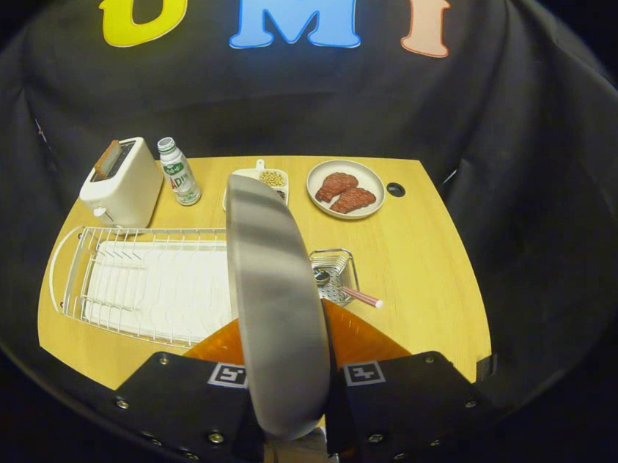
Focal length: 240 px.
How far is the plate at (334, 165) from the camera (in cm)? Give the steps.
Physical span ≈ 20.5 cm
Opposite edges: (307, 189), (385, 189)
Span in the image = 385 - 307 = 78 px
Depth = focal length * physical span / span in the image = 240 * 20.5 / 78 = 63.1 cm
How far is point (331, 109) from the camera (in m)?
0.66
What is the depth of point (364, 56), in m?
0.52
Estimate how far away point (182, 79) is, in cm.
50.6
